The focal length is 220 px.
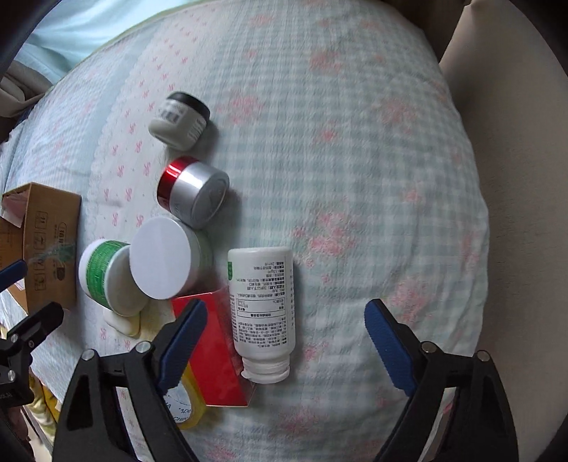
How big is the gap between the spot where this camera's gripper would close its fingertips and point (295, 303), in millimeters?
55

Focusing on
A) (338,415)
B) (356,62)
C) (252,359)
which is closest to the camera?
(252,359)

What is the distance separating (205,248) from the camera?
0.179 metres

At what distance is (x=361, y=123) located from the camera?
0.184m

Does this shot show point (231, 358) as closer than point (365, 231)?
Yes

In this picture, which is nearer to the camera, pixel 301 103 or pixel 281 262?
pixel 281 262

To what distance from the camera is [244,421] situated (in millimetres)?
171

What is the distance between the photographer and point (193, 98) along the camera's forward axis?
0.158 m

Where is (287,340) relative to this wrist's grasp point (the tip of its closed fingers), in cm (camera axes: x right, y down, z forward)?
(0.1, 3.6, 2.2)

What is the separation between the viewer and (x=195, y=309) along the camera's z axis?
100 millimetres

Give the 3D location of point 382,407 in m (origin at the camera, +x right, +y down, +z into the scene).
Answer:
(0.104, 0.173, 0.163)

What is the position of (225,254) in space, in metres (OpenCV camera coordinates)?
(-0.053, 0.011, 0.190)

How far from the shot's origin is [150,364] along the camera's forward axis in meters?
0.061

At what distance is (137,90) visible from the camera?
0.212 m

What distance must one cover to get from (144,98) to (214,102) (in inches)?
5.09

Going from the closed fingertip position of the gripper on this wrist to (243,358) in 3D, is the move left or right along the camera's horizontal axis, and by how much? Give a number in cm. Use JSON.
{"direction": "left", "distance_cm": 3.3}

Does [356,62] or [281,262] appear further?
[356,62]

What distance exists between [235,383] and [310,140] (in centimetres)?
22.4

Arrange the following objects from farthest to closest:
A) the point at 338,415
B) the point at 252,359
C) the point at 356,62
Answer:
1. the point at 356,62
2. the point at 338,415
3. the point at 252,359

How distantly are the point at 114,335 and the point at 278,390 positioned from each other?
21.6 centimetres

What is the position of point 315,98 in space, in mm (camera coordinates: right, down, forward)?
(32, -152, 190)

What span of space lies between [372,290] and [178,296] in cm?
16.2

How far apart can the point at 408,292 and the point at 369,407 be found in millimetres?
127

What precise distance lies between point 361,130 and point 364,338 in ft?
0.644

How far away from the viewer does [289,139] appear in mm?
190

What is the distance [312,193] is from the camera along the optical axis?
7.30 inches

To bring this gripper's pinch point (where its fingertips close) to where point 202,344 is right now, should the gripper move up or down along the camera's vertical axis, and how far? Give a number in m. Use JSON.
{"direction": "down", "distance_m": 0.044}
